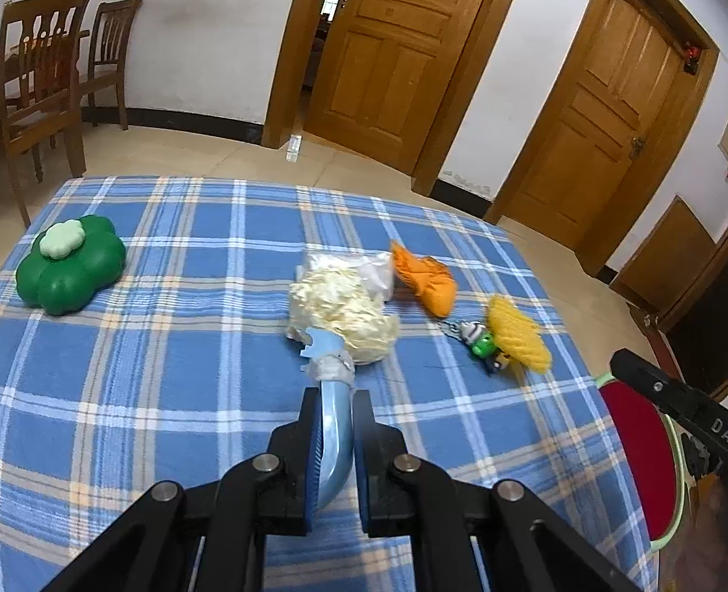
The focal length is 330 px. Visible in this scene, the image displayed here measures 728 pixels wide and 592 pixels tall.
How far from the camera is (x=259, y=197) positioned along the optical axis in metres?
0.313

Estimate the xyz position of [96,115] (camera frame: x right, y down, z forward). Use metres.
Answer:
(-1.789, -1.287, 1.476)

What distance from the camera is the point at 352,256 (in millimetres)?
238

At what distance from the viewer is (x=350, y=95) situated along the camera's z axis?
1.764 m

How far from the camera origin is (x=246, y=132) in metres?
1.652

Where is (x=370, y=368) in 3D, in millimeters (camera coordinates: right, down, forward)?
(5, 47, 213)

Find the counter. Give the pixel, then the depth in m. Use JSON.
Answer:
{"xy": [128, 388], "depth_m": 0.149}

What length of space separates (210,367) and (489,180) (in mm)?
1833

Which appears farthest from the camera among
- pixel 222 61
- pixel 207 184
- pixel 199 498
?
pixel 222 61

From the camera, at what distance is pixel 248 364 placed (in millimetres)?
187

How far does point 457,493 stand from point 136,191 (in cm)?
35.8

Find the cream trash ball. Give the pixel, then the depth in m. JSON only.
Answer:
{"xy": [346, 318], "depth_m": 0.186}

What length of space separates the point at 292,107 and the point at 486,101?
106.2cm

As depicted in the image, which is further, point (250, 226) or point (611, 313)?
point (611, 313)

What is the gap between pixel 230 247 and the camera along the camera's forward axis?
0.825ft

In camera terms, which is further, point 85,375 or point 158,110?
point 158,110

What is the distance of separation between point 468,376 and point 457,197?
67.63 inches

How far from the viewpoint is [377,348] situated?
0.192 m

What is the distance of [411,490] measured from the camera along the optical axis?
67 mm
